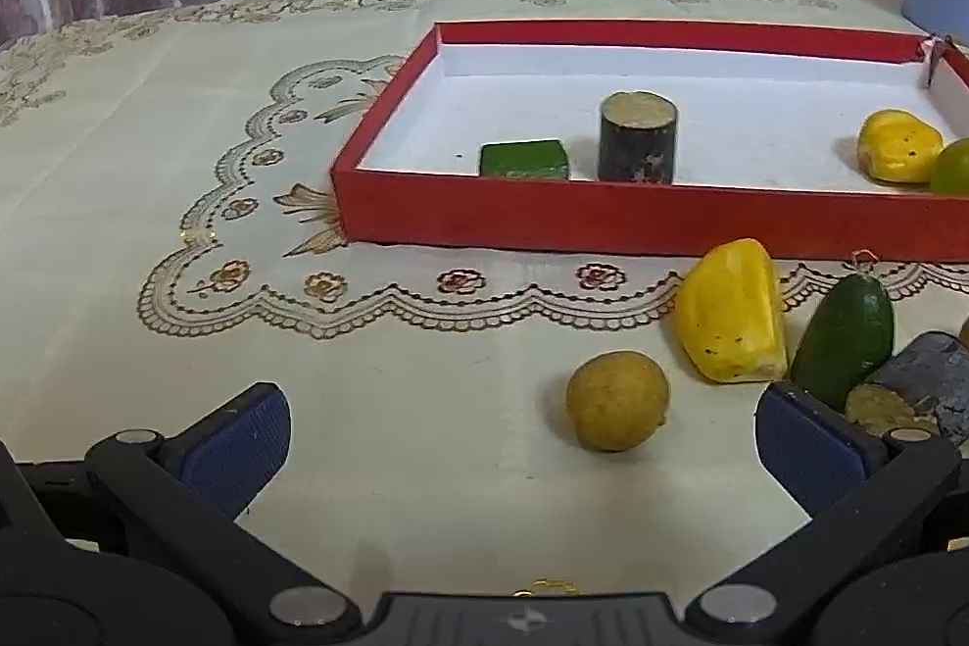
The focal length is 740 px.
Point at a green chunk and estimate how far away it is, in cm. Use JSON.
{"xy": [525, 158], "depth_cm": 29.0}
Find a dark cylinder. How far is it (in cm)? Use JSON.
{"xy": [637, 136], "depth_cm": 30.1}
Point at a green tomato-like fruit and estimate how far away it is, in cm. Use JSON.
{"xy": [968, 168], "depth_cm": 28.0}
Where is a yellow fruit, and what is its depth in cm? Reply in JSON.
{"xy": [899, 147], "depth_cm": 31.5}
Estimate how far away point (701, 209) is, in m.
0.27
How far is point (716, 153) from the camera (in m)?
0.35
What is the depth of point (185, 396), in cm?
22.4
